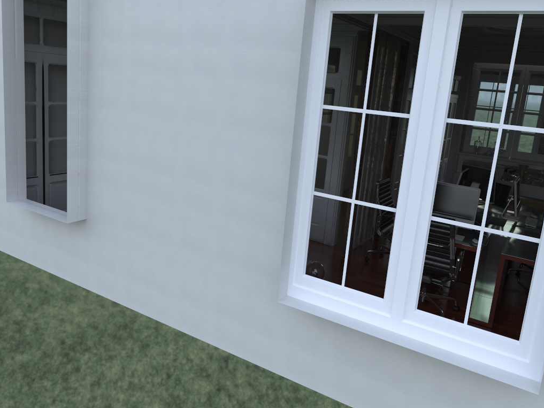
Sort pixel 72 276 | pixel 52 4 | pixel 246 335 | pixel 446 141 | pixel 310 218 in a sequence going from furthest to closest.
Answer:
1. pixel 446 141
2. pixel 52 4
3. pixel 72 276
4. pixel 246 335
5. pixel 310 218

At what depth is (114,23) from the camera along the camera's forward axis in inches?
150

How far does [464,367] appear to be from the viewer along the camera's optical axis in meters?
2.55

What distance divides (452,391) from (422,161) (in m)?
1.39

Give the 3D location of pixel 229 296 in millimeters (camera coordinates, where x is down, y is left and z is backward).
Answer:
(704, 322, -3661)

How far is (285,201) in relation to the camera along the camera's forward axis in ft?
10.7

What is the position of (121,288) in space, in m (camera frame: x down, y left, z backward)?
(0.76, 1.36, -4.32)

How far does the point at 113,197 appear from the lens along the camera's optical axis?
417cm

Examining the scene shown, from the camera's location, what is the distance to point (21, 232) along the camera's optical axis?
198 inches

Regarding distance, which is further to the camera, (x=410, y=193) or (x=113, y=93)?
(x=113, y=93)

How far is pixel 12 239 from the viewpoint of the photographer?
514 cm

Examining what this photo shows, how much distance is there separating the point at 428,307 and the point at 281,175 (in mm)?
2504

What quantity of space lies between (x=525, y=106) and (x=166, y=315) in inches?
256

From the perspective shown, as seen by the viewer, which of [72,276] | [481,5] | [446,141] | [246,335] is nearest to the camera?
[481,5]

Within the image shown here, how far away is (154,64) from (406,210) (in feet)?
7.40

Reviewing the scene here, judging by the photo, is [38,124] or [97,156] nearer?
[97,156]

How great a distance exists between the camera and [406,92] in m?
6.79

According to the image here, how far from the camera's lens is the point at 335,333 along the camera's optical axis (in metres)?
3.23

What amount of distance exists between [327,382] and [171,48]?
2.68m

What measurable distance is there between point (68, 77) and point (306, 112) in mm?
2241

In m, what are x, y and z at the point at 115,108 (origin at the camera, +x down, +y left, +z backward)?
(-0.81, 1.33, -3.98)

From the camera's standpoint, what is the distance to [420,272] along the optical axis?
273 cm

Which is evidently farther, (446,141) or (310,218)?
(446,141)
